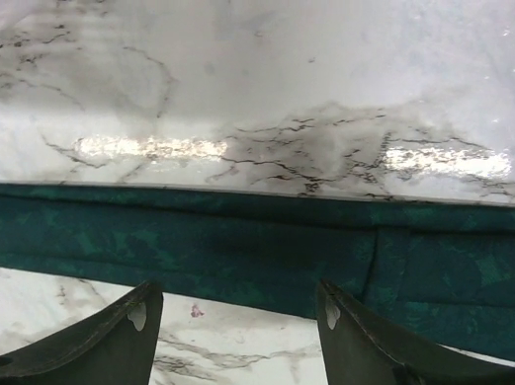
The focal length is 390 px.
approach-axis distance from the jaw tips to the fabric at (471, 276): 0.9 centimeters
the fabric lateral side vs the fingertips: right
